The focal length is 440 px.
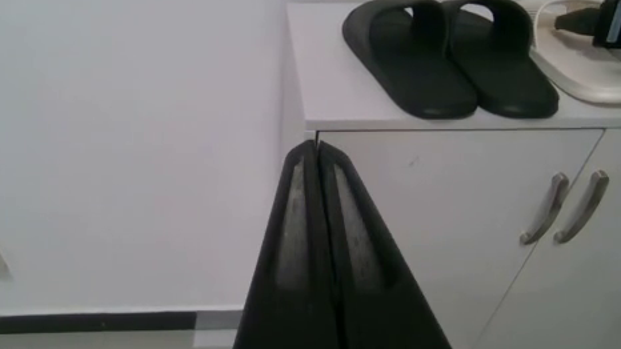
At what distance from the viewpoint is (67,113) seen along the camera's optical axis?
1.798 feet

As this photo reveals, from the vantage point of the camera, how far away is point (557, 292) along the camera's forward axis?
0.489 m

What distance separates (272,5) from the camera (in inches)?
19.84

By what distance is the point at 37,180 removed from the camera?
1.990 ft

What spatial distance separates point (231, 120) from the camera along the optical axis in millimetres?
586

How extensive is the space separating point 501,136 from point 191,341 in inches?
29.21

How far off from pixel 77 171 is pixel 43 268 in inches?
9.60

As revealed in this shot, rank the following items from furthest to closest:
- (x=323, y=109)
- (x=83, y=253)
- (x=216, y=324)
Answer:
(x=216, y=324) > (x=83, y=253) > (x=323, y=109)

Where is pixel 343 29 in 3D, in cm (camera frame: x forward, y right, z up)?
(40.7, 2.9, 13.5)

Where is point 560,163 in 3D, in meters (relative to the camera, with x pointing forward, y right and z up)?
(0.363, 0.200, 0.009)

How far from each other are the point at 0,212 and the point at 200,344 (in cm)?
44.0

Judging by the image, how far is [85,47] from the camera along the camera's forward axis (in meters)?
0.500

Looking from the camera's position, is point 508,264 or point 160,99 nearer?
point 508,264

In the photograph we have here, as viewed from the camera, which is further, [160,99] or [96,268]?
[96,268]

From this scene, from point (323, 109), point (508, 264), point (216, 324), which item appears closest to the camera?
point (323, 109)

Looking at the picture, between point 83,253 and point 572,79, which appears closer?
point 572,79

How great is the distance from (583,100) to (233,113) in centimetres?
39.0

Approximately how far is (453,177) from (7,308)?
852 mm

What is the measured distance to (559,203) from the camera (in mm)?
384

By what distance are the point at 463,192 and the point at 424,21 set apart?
151 millimetres

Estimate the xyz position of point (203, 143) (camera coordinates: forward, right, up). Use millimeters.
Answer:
(602, -153, 45)

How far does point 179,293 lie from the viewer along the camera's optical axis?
81.1 cm

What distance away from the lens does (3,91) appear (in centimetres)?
51.7
